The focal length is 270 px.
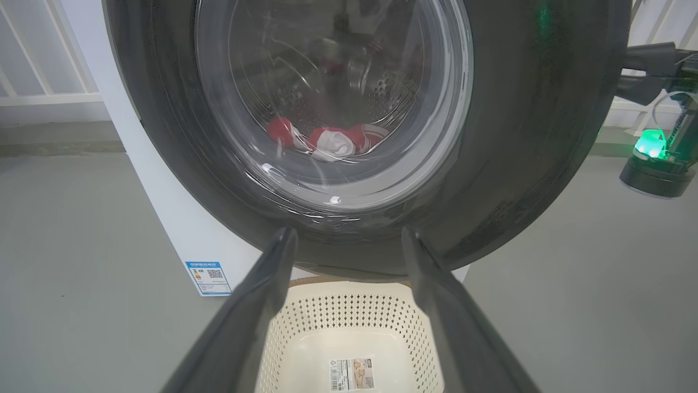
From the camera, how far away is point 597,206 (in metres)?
0.874

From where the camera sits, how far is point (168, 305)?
1.927 ft

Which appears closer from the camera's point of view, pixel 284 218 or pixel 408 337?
pixel 284 218

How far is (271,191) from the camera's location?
396 millimetres

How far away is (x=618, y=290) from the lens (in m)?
0.608

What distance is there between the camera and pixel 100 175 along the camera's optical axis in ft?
3.346

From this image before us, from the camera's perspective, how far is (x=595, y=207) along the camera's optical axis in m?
0.865

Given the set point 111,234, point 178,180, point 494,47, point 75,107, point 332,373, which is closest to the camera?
point 494,47

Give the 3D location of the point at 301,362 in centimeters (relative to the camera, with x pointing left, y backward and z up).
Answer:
(8.6, -49.3, -31.9)

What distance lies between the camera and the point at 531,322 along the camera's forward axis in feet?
1.808

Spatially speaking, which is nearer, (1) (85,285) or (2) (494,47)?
(2) (494,47)

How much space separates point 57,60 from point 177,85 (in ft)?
3.786

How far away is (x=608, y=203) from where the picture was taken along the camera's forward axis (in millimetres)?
883

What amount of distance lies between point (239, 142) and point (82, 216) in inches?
33.85

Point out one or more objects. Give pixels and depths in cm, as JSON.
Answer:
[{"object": "clothes", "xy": [332, 142], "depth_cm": 45.7}]

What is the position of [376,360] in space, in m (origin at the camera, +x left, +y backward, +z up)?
(-0.054, -0.496, -0.317)

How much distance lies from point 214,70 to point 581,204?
3.696 feet

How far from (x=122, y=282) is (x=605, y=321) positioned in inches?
44.14
